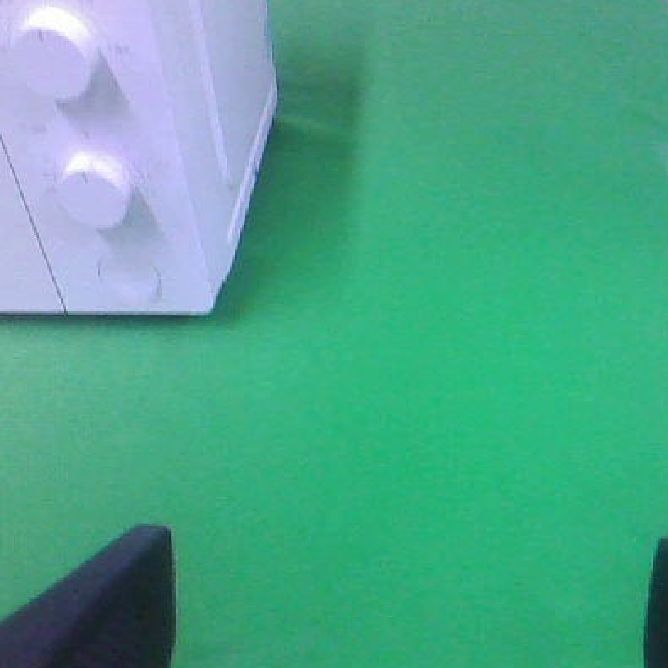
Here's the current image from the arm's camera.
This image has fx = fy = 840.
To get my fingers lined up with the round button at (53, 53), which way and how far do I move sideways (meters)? From here, 0.161 m to the left.
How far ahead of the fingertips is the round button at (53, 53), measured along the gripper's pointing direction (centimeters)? Something like 32.0 cm.
